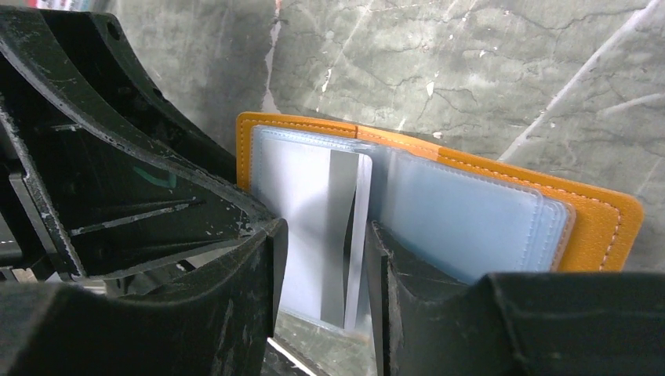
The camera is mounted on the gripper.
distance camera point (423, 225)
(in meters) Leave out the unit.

0.129

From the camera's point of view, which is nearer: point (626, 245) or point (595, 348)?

point (595, 348)

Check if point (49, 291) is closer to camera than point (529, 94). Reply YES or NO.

YES

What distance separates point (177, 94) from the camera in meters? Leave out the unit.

0.221

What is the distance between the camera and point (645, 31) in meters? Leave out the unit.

0.093

